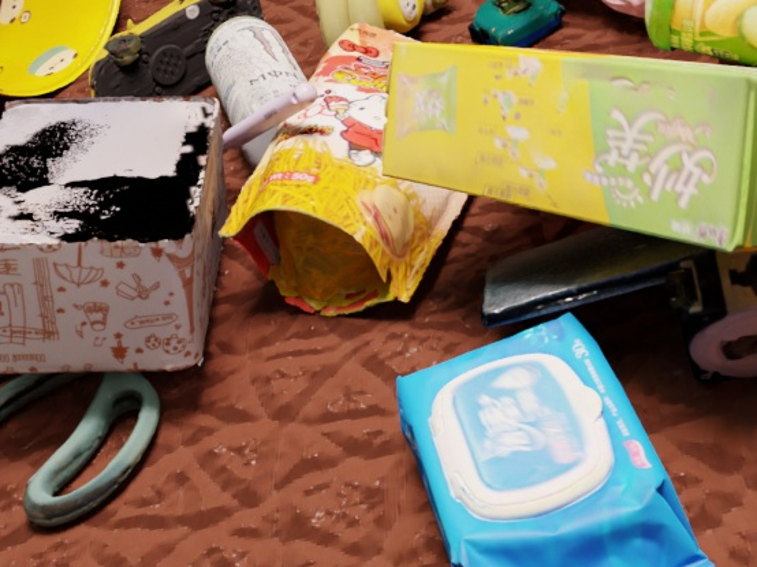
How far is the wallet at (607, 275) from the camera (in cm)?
59.4
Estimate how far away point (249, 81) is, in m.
0.805
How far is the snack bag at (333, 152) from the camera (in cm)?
72.0
